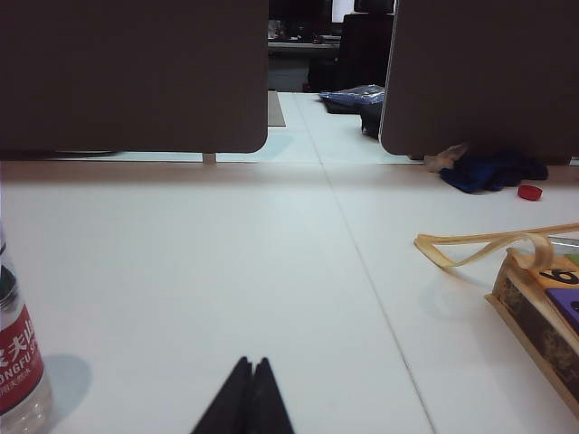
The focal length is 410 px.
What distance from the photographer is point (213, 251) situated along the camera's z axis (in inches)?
18.08

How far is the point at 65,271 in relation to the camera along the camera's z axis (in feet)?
1.36

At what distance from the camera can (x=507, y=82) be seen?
68.1 centimetres

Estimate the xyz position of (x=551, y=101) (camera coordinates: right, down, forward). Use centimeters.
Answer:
(43.6, -19.4, 70.2)

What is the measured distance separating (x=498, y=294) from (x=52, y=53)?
0.67 meters

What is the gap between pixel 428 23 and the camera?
62.9cm

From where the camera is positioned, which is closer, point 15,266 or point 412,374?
point 412,374

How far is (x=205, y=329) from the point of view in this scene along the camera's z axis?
34.7 centimetres

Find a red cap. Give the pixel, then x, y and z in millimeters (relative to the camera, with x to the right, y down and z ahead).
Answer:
[529,193], at (361, -35, 636)

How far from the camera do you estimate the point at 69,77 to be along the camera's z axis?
62.8 centimetres

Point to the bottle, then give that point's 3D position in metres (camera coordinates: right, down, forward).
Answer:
(19, 357), at (-0.154, 0.079, 0.230)

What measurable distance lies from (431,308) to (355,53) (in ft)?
8.90

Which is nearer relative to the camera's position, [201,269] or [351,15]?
[201,269]

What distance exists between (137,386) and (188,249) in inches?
7.47

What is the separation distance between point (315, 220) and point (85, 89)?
415 millimetres

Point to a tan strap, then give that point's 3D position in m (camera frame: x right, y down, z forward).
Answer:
[541, 252], at (0.208, 0.031, 0.348)

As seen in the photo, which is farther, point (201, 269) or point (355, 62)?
point (355, 62)

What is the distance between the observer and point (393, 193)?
2.079 feet

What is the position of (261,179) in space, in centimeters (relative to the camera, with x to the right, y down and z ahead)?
(-5.4, -5.8, 66.2)

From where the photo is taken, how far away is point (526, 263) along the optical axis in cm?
35.4
